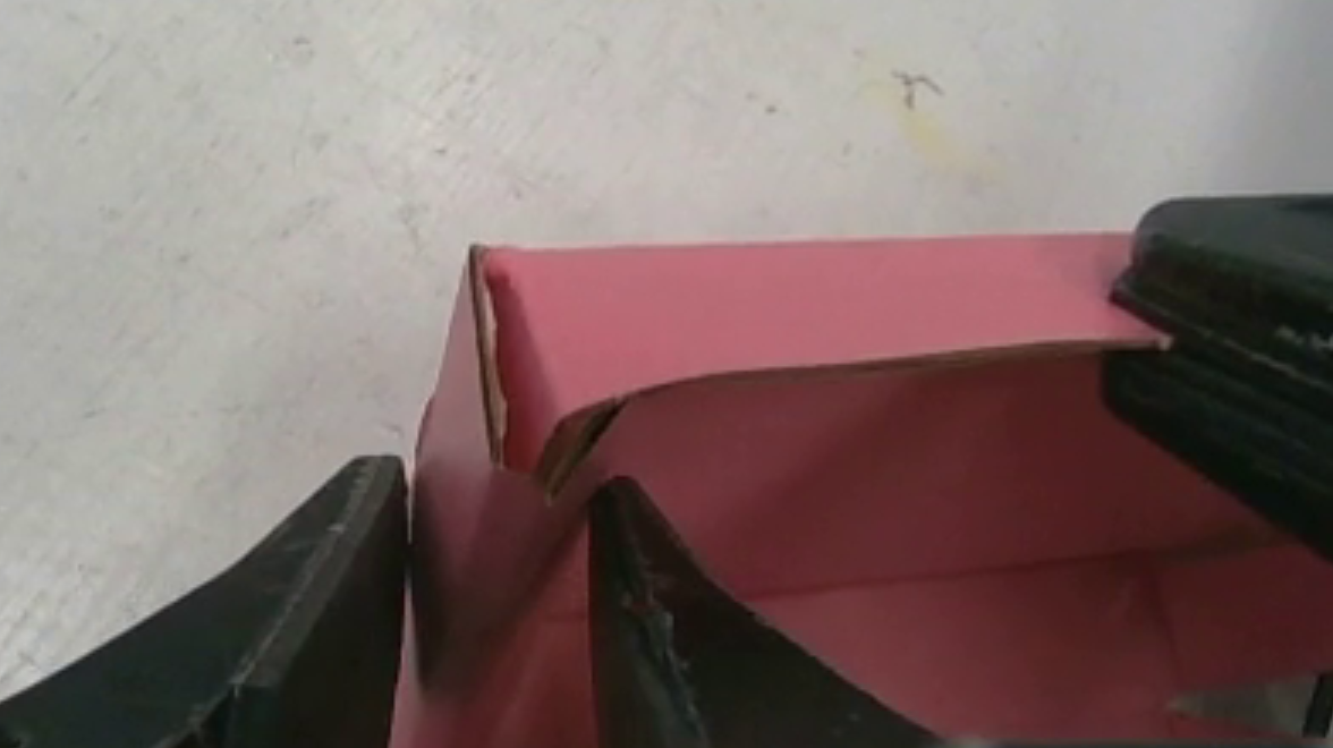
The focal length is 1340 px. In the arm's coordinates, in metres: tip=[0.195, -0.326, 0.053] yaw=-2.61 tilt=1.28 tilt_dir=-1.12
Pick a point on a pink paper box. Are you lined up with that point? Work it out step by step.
Pink paper box: pixel (865, 423)
Spot straight below the gripper: (492, 498)
Offset right in the picture: about 0.046 m
Offset up in the picture: about 0.013 m
Picture right, in the arm's axes = (cos(yaw), sin(yaw)) = (cos(-2.61), sin(-2.61)) = (-0.862, -0.507)
Picture up, in the arm's axes = (-sin(yaw), cos(yaw)) = (0.507, -0.862)
Move = offset right * picture right + offset up * picture up = 0.046 * (-0.862, -0.507) + 0.013 * (0.507, -0.862) = (-0.033, -0.035) m
Target = tip + move = (0.195, -0.326) + (-0.033, -0.035) = (0.162, -0.361) m
Distance to move = sqrt((-0.033)^2 + (-0.035)^2) = 0.048 m
Lined up (within 0.02 m)? 0.048 >= 0.02, so no
